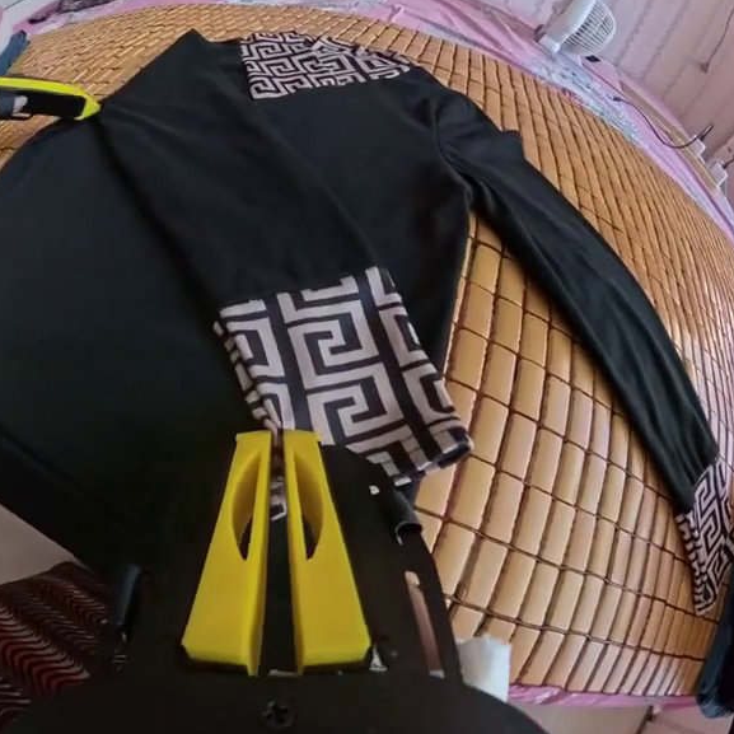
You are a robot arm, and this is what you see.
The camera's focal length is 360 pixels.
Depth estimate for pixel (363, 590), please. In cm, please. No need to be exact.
6cm.
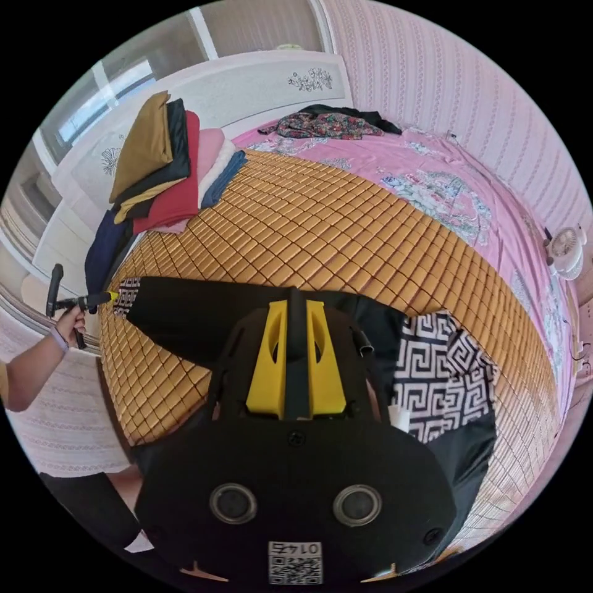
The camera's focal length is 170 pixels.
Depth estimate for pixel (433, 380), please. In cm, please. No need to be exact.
18cm.
